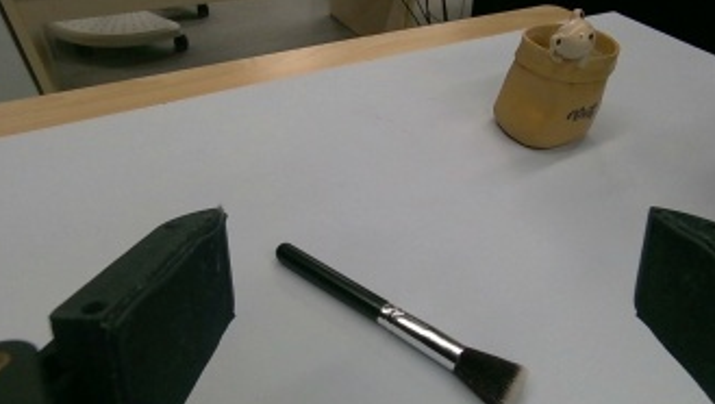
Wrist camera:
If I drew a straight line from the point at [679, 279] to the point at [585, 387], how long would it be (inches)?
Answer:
6.7 inches
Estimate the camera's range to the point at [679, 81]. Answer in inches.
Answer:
18.9 inches
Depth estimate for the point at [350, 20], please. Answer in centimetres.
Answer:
205.5 centimetres
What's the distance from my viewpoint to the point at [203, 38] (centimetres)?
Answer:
194.0 centimetres
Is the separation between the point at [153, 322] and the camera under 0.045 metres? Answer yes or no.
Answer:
no
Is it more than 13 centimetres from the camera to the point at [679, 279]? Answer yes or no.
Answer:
no
